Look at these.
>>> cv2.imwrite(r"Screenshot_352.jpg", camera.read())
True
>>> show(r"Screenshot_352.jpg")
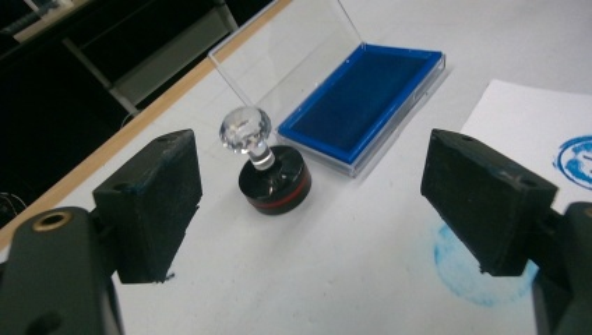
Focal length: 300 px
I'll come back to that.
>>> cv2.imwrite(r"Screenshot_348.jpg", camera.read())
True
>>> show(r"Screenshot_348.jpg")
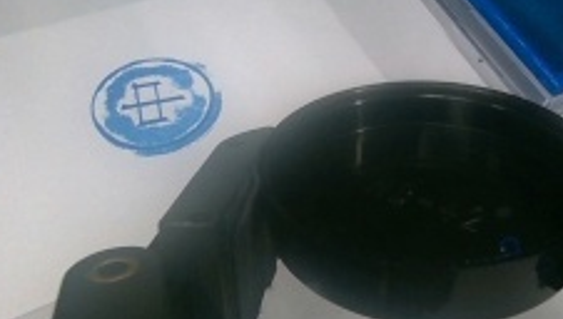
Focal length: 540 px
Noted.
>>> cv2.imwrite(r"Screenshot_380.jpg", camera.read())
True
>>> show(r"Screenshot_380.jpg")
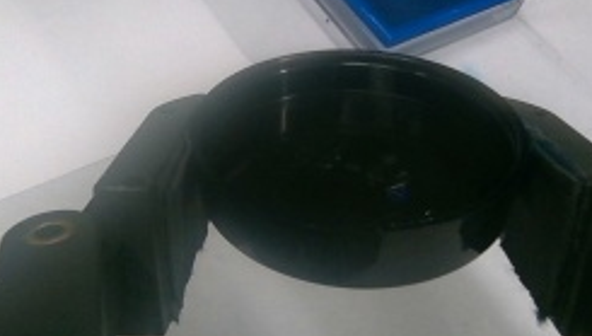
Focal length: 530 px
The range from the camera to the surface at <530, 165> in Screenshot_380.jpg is 3.5 inches.
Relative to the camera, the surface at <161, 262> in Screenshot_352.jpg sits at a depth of 3.0 inches.
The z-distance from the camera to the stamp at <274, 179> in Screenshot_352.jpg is 8.6 inches.
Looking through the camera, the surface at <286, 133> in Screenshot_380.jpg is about 4.8 inches away.
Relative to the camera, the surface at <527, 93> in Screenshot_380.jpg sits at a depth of 8.8 inches.
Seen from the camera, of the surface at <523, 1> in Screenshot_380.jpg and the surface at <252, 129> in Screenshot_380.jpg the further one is the surface at <523, 1> in Screenshot_380.jpg.
